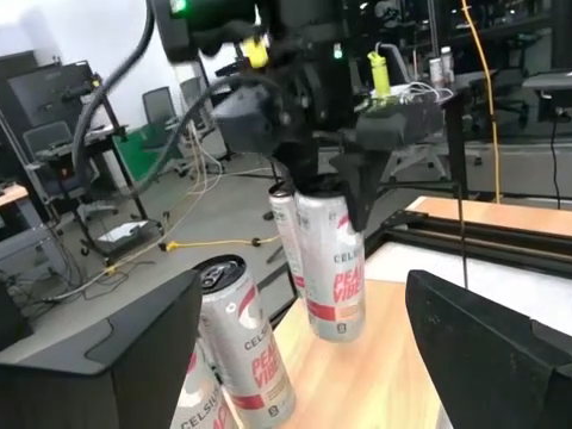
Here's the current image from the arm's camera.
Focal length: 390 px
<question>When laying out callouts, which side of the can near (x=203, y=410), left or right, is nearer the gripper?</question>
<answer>Right</answer>
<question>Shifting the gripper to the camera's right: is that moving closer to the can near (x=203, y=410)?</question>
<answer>No</answer>
